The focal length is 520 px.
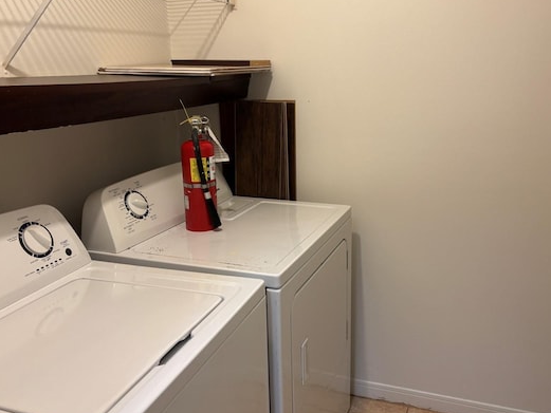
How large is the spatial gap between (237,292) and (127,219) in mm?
518

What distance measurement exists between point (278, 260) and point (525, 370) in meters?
1.19

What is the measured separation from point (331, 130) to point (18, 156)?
109 cm

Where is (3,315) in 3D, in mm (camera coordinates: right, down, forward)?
(-618, 248, 1214)

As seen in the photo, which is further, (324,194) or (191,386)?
(324,194)

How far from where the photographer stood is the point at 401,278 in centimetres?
209

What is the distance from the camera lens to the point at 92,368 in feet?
3.25

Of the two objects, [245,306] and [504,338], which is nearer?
[245,306]

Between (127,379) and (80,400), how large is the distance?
0.28 feet

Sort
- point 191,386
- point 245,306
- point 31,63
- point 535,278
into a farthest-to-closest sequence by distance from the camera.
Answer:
point 535,278 → point 31,63 → point 245,306 → point 191,386

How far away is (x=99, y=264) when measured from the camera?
1499 millimetres

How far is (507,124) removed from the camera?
179 centimetres

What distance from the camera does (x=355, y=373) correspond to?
2.27 meters

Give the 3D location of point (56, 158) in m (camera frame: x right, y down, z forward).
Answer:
(-0.69, -0.15, 1.67)

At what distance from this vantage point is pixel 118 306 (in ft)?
4.06

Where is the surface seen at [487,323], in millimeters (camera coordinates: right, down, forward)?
(818, 454, 1997)

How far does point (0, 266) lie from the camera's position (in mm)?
1262

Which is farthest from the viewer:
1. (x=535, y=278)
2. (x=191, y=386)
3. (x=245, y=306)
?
(x=535, y=278)

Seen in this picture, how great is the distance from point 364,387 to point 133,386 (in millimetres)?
1541

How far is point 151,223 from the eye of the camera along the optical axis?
1.69 metres

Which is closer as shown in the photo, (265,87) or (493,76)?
(493,76)

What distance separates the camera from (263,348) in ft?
4.40

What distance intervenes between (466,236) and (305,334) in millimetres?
780
